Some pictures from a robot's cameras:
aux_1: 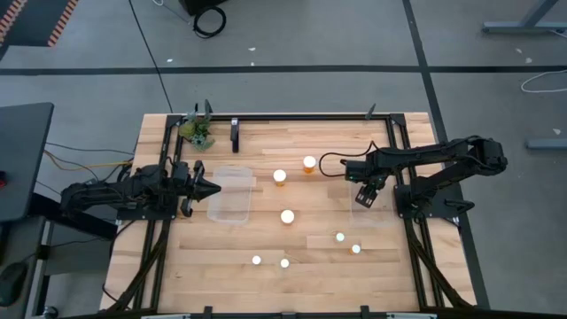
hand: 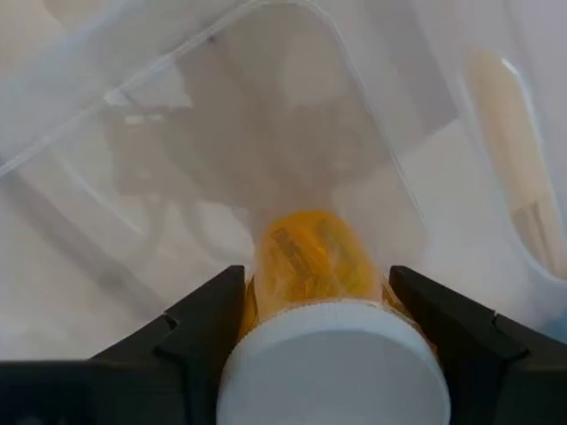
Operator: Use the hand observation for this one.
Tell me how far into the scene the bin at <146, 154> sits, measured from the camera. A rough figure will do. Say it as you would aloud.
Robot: Thirteen centimetres
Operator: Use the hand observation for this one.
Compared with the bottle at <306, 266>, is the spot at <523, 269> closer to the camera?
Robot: No
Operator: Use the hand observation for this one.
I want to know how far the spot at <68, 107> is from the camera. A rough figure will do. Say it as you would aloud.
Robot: Twelve centimetres
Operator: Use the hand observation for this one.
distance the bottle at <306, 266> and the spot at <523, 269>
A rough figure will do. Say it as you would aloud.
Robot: Thirteen centimetres
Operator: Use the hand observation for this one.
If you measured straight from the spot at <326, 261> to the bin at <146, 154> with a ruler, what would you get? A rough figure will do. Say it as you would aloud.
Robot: Eight centimetres
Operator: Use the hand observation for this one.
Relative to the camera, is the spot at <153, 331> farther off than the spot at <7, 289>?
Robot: No
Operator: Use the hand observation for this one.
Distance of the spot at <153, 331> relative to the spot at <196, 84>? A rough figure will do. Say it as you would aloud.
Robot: Eight centimetres
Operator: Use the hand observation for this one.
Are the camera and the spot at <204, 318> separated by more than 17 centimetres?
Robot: No
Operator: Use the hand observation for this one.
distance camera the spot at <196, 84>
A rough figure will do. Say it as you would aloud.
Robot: Twelve centimetres
